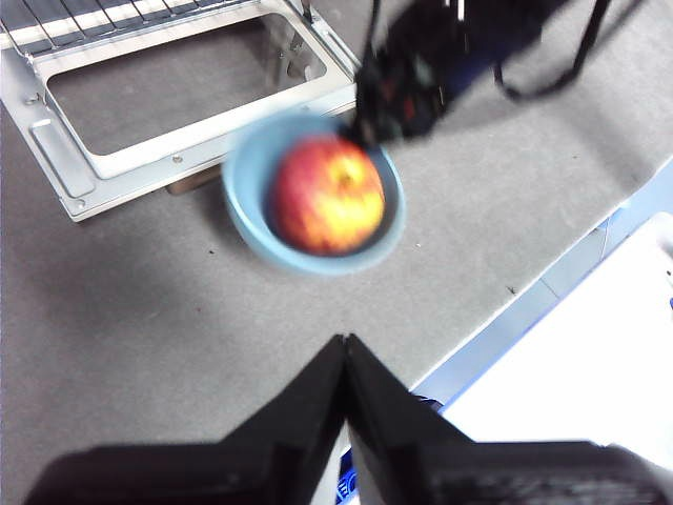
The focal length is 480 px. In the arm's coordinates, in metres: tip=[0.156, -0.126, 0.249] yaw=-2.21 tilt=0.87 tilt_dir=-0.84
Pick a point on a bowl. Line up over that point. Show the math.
Bowl: pixel (247, 210)
Where the gripper would land: (265, 457)
Offset right in the picture ~ -0.031 m
Offset up in the picture ~ 0.141 m
Picture right, in the arm's axes = (cos(yaw), sin(yaw)) = (cos(-2.21), sin(-2.21)) = (-0.597, -0.803)
Picture up, in the arm's axes = (-sin(yaw), cos(yaw)) = (0.803, -0.597)
Move = offset right * picture right + offset up * picture up = -0.031 * (-0.597, -0.803) + 0.141 * (0.803, -0.597) = (0.132, -0.059) m
Target = tip + move = (0.156, -0.126) + (0.132, -0.059) = (0.288, -0.185) m
Length of the move = sqrt(0.132**2 + (-0.059)**2) = 0.145 m
Already lined up (within 0.02 m)? 0.145 >= 0.02, so no
